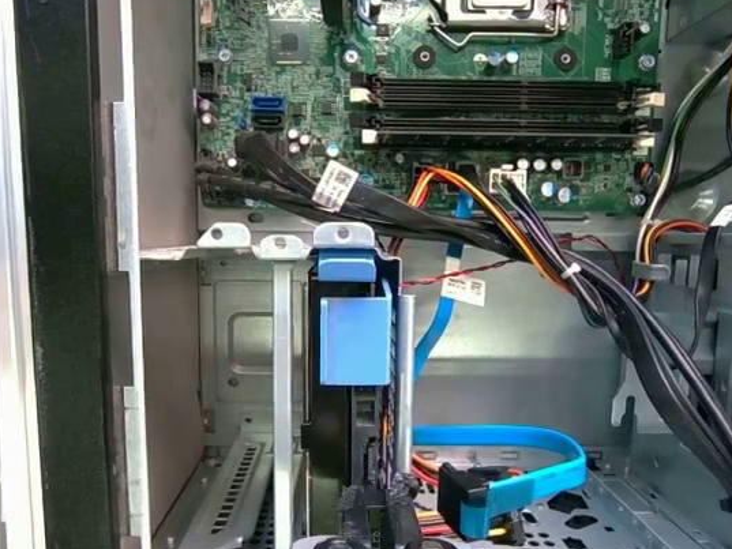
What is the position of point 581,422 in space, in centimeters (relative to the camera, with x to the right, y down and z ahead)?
(13.0, 9.0, 32.7)

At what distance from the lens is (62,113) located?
0.13 metres

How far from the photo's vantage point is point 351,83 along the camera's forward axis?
273 mm

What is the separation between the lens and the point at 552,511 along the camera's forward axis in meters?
0.27

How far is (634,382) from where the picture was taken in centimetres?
26.4

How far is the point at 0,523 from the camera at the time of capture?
12.43 inches

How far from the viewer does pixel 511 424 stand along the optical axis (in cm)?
32.5

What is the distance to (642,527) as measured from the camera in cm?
24.3

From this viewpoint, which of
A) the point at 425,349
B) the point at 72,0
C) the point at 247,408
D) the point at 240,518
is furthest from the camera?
the point at 247,408

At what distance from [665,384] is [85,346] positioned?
0.20 meters

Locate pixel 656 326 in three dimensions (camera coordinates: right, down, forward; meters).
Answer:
(0.122, 0.022, 0.230)

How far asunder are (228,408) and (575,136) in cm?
24.1

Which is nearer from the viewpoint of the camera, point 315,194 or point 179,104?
point 315,194

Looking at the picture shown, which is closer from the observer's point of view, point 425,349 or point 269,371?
point 425,349

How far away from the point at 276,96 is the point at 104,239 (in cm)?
17.1

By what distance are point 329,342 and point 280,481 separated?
0.155 ft

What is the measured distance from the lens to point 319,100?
0.944ft
